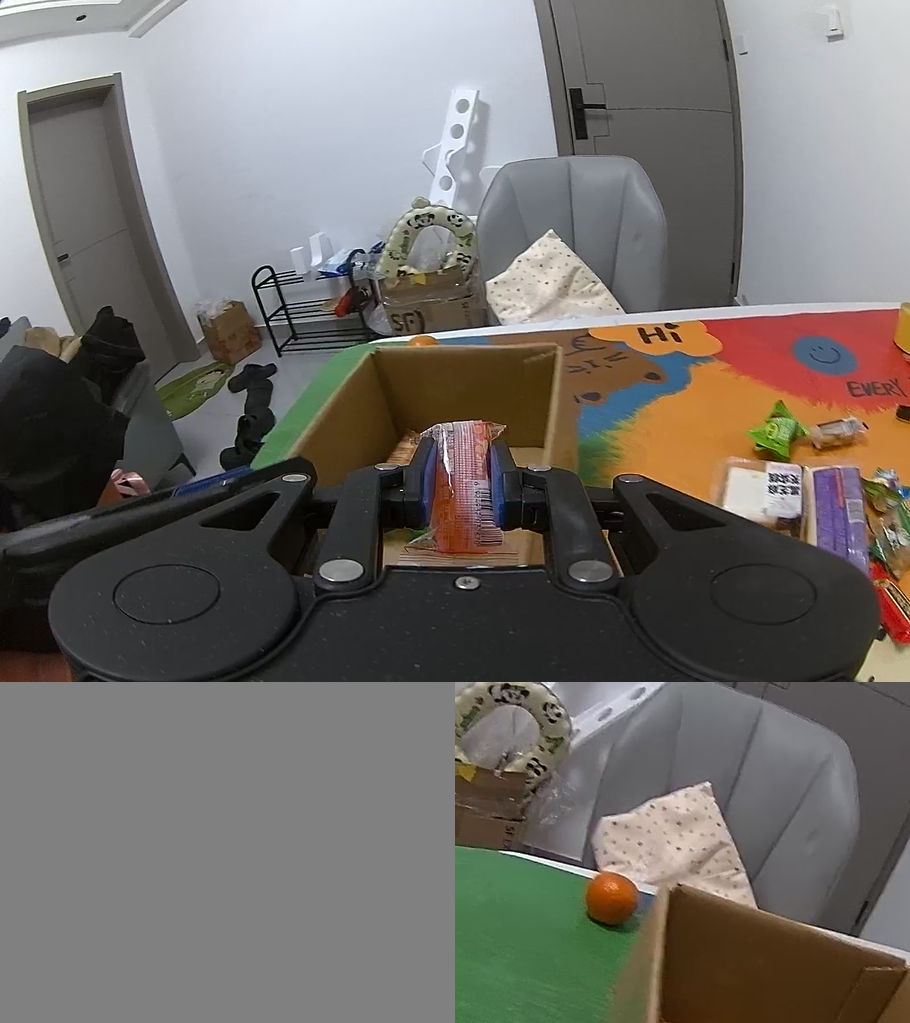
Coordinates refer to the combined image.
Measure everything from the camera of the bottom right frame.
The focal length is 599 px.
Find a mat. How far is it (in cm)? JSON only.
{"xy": [478, 958], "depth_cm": 36.3}
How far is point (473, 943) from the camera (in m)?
0.37
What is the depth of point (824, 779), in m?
1.08
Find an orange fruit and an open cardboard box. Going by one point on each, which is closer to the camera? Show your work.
Orange fruit: pixel (611, 898), depth ≈ 45.5 cm
Open cardboard box: pixel (774, 966), depth ≈ 34.2 cm
Depths: 34.2 < 45.5
Closer: open cardboard box
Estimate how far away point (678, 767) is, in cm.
106.0
